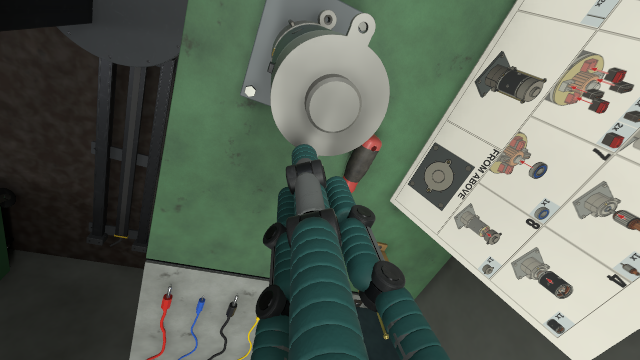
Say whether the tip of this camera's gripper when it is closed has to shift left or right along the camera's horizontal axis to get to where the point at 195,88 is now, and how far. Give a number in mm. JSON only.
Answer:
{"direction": "left", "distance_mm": 153}

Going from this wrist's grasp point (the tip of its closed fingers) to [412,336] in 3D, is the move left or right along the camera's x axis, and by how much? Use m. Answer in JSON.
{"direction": "right", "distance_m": 0.038}

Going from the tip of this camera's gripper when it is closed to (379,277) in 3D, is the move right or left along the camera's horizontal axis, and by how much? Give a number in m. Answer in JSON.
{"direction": "right", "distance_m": 0.030}

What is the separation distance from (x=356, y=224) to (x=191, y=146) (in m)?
0.326

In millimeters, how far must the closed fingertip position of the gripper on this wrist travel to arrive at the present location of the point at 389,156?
298

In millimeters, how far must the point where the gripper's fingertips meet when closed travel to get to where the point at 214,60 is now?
256

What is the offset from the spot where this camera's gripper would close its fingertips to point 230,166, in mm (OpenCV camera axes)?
(-128, -26, 242)

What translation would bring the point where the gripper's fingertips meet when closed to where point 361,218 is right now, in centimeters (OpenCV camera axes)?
(2.8, 1.5, -2.6)

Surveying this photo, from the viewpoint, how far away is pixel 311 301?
6.1 centimetres

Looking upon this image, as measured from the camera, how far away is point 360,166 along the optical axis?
0.414 meters

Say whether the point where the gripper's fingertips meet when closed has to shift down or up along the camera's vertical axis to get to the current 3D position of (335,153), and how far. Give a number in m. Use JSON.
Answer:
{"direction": "up", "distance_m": 0.025}

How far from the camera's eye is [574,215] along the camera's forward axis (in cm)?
31.6

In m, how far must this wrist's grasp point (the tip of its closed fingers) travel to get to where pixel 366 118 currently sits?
0.065

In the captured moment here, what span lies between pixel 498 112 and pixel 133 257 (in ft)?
5.975

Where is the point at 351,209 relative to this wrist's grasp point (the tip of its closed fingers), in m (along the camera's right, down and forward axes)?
(0.023, 0.011, -0.021)

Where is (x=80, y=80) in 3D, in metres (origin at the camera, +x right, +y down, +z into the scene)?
(-0.921, -0.382, 1.074)

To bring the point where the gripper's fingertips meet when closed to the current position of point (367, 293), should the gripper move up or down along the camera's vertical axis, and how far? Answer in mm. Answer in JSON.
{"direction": "down", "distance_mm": 44}

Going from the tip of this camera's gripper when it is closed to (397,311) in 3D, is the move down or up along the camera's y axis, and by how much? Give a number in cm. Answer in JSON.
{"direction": "down", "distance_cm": 4.5}

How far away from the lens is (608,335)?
29.9 centimetres

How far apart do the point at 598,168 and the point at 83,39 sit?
116.9cm
